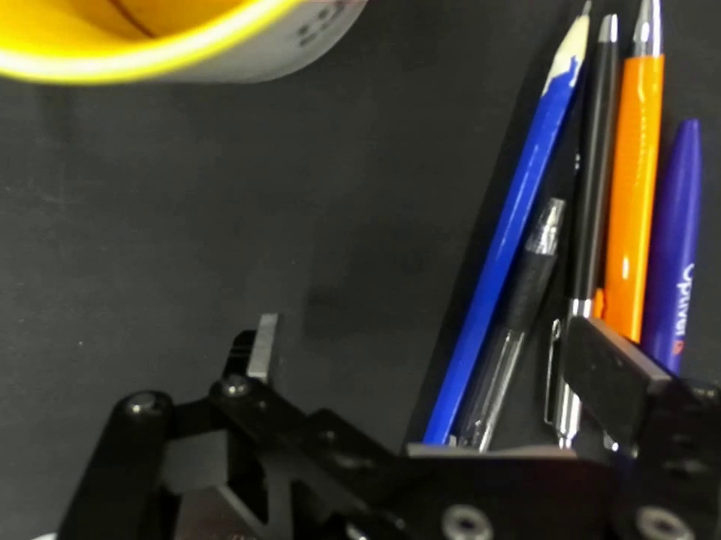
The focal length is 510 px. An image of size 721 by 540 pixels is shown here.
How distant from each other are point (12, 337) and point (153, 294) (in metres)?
0.053

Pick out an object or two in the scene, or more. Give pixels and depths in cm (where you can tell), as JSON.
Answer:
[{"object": "orange pen", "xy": [634, 187], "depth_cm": 15.1}, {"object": "blue pencil", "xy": [504, 239], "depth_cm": 15.9}, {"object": "black pen", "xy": [595, 180], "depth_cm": 15.1}, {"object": "purple pen", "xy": [674, 226], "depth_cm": 15.7}, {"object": "dark clear-barrelled pen", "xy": [517, 330]}, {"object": "white mug", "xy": [270, 60]}]

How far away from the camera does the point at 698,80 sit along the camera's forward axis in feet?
0.493

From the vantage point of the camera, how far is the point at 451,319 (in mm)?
172

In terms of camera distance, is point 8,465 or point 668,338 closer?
point 668,338

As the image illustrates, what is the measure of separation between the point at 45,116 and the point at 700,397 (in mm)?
180

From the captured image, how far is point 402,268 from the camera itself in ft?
0.543

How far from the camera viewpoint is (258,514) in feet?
0.352

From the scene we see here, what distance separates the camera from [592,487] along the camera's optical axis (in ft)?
0.280

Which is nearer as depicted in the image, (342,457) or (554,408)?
(342,457)

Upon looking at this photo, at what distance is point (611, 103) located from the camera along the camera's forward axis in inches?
5.73

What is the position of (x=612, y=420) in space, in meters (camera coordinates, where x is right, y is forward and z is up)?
(0.063, 0.136, -0.038)

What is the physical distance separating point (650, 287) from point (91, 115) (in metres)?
0.176

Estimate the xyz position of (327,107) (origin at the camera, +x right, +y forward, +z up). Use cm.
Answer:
(-1.0, 14.8, 4.7)

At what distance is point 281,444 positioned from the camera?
0.298ft

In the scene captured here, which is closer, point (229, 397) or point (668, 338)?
point (229, 397)

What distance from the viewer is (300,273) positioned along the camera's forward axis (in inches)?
6.48

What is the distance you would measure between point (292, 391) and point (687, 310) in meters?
0.132
